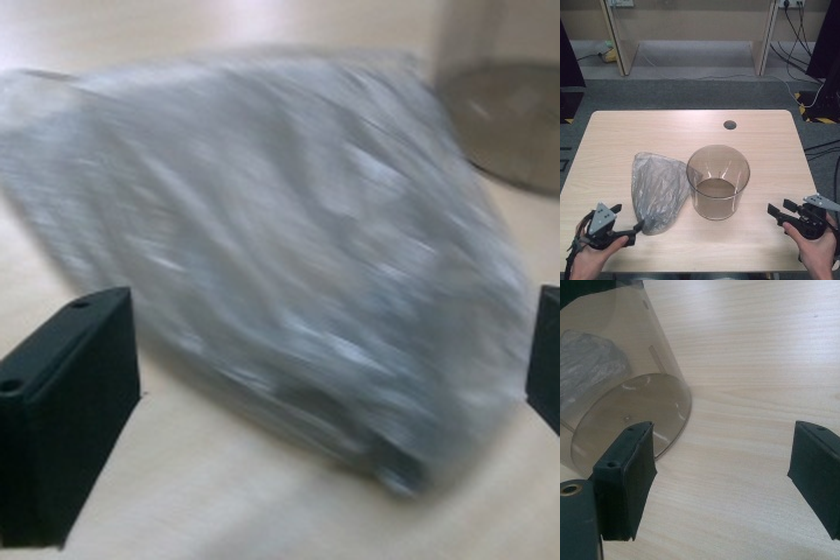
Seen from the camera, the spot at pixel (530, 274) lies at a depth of 8.5 inches.
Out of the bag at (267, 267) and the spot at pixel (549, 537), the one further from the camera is the bag at (267, 267).
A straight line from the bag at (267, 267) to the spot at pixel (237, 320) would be 1.2 inches long.
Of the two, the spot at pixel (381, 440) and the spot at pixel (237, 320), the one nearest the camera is the spot at pixel (381, 440).
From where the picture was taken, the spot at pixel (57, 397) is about 2.8 inches away.
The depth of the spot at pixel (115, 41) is 15.0 inches.
